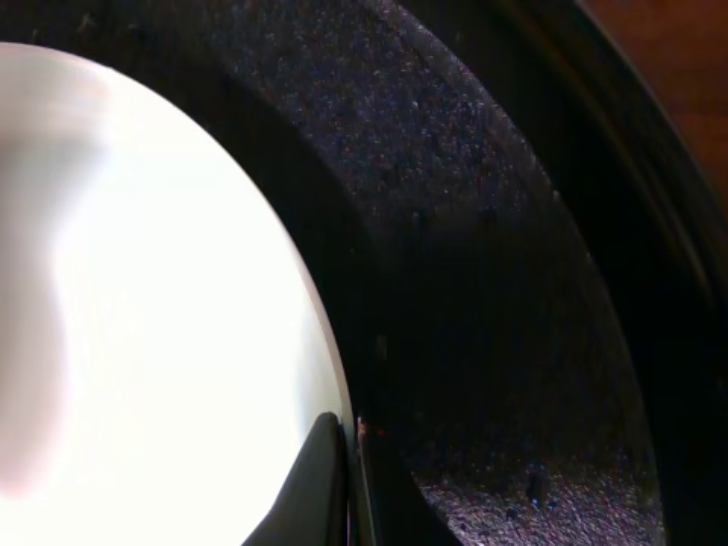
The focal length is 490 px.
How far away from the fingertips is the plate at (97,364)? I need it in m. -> approximately 0.062 m
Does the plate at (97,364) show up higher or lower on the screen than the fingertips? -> higher
